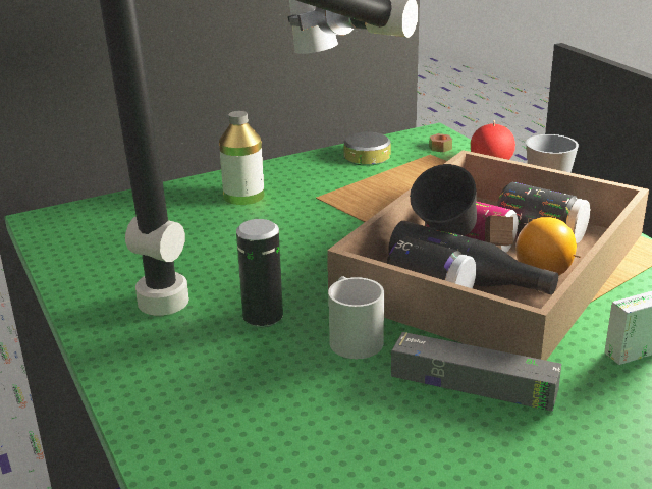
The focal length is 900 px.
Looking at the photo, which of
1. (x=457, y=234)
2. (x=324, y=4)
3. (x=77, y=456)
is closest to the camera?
(x=324, y=4)

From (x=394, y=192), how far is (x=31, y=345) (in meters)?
0.757

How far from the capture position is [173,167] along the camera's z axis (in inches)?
66.59

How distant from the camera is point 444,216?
1.298 m

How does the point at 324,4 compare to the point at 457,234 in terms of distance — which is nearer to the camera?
the point at 324,4

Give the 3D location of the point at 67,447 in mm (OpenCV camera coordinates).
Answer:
(-530, 417, 1844)

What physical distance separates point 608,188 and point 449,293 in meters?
0.396

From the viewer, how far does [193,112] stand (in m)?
1.663

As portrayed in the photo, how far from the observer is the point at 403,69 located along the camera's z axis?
183.8cm

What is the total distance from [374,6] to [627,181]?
803 millimetres

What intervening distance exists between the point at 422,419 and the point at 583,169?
104.3 centimetres

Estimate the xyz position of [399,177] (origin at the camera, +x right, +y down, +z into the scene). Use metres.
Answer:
(0.128, -0.116, 1.566)

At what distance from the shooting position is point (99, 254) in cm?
134.8

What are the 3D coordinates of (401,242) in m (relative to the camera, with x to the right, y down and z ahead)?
(0.100, -0.002, 1.188)

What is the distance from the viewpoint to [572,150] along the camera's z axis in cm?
143.1

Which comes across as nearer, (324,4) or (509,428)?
(509,428)

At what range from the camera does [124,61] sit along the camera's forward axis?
103.1 cm

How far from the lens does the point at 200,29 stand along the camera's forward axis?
160.3 cm

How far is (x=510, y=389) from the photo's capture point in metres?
1.009

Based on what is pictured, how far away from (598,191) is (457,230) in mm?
260

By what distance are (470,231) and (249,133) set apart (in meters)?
0.403

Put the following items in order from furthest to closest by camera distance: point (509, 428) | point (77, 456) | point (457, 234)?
point (77, 456) > point (457, 234) > point (509, 428)
